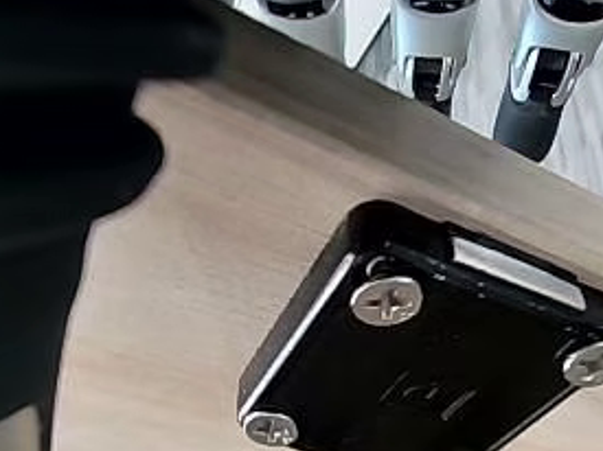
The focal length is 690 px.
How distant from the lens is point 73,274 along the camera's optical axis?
74mm

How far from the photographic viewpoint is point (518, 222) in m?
0.118

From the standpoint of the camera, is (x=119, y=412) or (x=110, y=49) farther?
(x=119, y=412)

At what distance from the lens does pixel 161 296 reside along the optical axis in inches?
4.88

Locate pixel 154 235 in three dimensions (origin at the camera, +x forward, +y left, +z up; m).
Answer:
(0.117, 0.025, -0.002)

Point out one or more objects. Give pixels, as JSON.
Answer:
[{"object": "black screwed plate", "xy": [433, 351]}]

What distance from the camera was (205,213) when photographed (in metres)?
0.114

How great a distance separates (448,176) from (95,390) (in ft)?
0.269

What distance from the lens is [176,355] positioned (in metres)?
0.132

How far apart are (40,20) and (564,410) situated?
0.428 feet

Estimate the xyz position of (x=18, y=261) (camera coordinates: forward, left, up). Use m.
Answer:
(0.064, 0.027, -0.004)

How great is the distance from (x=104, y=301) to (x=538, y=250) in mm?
78

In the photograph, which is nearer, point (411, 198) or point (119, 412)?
point (411, 198)

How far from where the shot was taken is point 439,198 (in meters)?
0.113

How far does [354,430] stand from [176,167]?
0.061m

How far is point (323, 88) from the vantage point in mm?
109

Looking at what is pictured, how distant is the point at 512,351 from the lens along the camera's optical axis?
118mm
